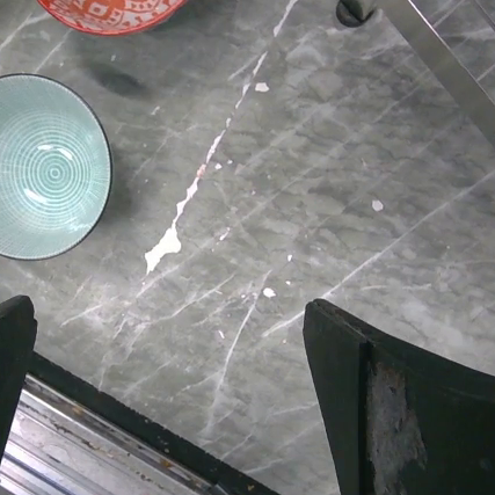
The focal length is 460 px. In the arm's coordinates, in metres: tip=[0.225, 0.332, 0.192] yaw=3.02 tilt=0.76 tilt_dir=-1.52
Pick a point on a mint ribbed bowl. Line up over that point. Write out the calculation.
Mint ribbed bowl: at (27, 165)
Going straight down, the gripper lands at: (223, 242)
Gap right in the image ≈ -0.139 m
Gap up in the image ≈ 0.055 m
Image right, in the arm's axes = (cos(yaw), sin(yaw)) = (cos(3.02), sin(3.02)) = (-0.993, 0.121)
Image up, in the arm's axes = (-sin(yaw), cos(yaw)) = (-0.121, -0.993)
Move = gap right × image right + gap up × image up = -0.139 × (-0.993, 0.121) + 0.055 × (-0.121, -0.993) = (0.131, -0.071) m
Goal = tip + move = (0.225, 0.332) + (0.131, -0.071) = (0.356, 0.261) m
Length of the move = √(0.131² + (-0.071)²) = 0.149 m
Lined up to begin with (within 0.02 m)? 0.149 ≥ 0.02, so no
